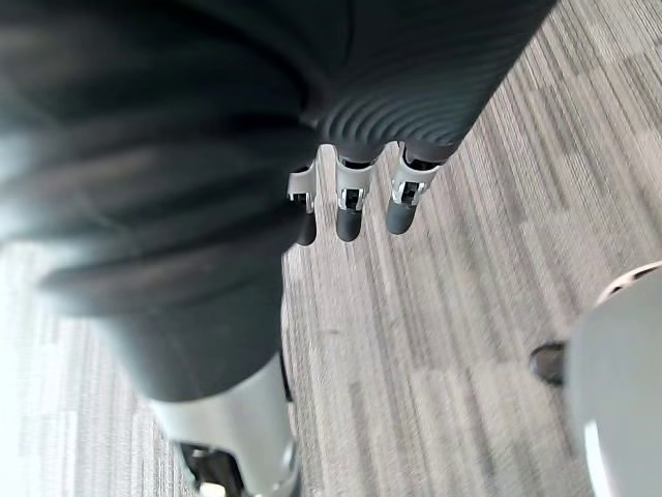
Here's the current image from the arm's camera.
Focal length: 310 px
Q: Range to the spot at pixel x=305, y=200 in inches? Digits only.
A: 5.9
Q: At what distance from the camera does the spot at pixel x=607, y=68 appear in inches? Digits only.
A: 21.1
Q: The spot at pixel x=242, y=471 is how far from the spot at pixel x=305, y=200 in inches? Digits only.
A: 4.4
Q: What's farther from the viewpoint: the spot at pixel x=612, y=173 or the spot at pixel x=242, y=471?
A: spot at pixel x=612, y=173
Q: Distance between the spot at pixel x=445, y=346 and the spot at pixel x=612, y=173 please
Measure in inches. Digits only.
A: 15.4
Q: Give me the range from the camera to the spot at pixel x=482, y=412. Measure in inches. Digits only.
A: 19.9
